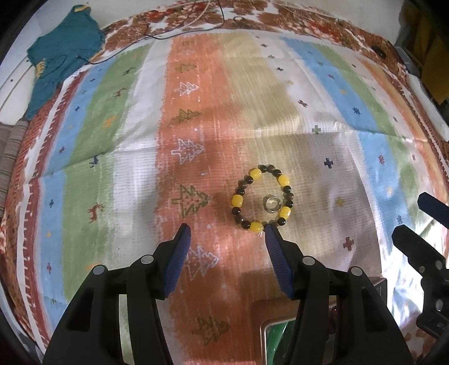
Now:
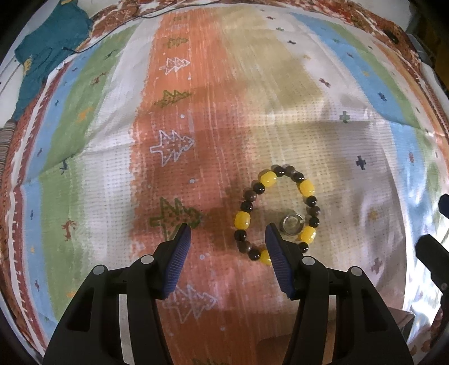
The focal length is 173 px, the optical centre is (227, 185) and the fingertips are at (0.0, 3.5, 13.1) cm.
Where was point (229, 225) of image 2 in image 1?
[228, 204]
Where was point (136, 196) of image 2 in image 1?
[160, 184]
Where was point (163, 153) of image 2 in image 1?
[181, 155]
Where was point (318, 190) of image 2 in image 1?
[292, 183]
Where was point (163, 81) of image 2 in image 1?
[178, 101]
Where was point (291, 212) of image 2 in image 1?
[272, 196]
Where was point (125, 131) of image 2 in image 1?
[152, 138]
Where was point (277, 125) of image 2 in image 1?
[263, 137]
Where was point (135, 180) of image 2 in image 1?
[159, 174]
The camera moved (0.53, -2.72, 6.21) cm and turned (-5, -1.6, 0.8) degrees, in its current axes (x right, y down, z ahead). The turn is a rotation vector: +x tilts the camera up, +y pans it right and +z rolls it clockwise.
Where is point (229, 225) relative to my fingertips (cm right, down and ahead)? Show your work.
Same point in image 1: (228, 204)
Lens distortion: small
Corrected for the turn = (228, 204) rotated by (5, 1.6, -0.8) degrees = (233, 189)
Disparity in y = 189 - 225 = -36 px
Pixels from centre = 189 - 185 = 4 px
Depth = (focal length × move down - pixels from centre × move ahead) / disparity = (173 × (-2.72) - 4 × 6.21) / (-36) = (-470.56 - 24.84) / (-36) = -495.4 / (-36) = 13.8 cm
Right of the camera = (x - centre x) × depth / focal length = (229 - 227) × 13.8 / 173 = 0.2 cm
Down from the camera = (y - centre y) × depth / focal length = (225 - 185) × 13.8 / 173 = 3.2 cm
From the fingertips = (right, down, depth) - fingertips = (0.2, 3.2, 13.8) - (0.0, 3.5, 13.1) = (0.2, -0.3, 0.7) cm
Between the fingers? maybe
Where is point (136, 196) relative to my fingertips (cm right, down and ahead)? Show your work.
Same point in image 1: (160, 184)
Lens distortion: too large to triangulate
Estimated depth ≈ 13.6 cm
Right of the camera ≈ -7.9 cm
Down from the camera ≈ 1.0 cm
From the fingertips = (right, down, depth) - fingertips = (-7.9, 1.0, 13.6) - (0.0, 3.5, 13.1) = (-7.9, -2.5, 0.5) cm
Between the fingers? no
